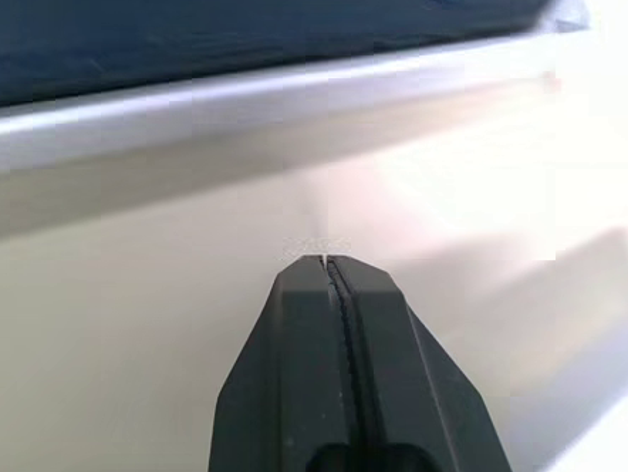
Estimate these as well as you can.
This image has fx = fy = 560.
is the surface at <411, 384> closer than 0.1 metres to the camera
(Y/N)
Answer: Y
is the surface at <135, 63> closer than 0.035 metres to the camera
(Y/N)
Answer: N
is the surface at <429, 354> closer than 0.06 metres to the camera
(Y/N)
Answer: N
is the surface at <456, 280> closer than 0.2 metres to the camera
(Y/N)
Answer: Y
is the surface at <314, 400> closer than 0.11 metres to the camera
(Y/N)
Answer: Y
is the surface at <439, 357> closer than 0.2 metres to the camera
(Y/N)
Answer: Y
